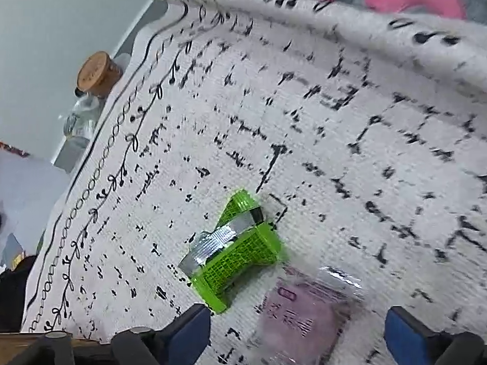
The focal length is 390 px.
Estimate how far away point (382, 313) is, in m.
0.177
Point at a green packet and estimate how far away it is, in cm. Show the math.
Pixel: (240, 242)
Endpoints: (191, 284), (265, 222)
Size in the image = √((265 - 191)² + (284 - 222)²) = 97 px
True size ≈ 5.4 cm
Distance = focal length × true size / size in the image = 390 × 5.4 / 97 = 21.7 cm
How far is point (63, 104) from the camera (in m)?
1.093
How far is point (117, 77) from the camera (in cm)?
102.8
